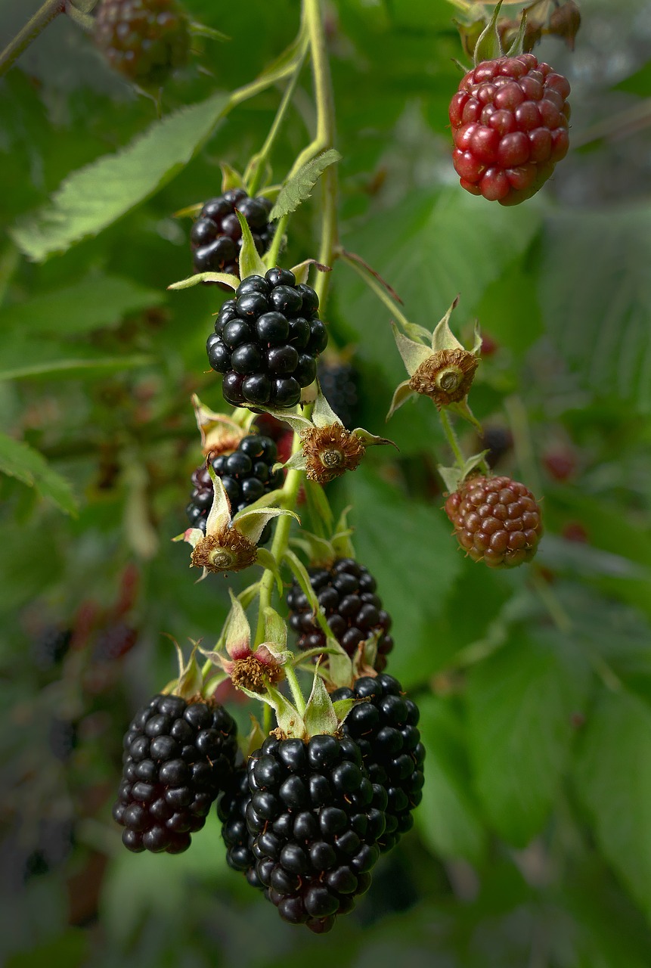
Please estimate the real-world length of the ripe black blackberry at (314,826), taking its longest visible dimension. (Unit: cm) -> 2.5 cm
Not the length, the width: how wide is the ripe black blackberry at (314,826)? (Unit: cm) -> 1.7 cm
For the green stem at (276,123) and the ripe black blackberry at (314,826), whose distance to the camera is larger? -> The green stem
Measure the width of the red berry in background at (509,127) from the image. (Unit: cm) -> 1.6 cm
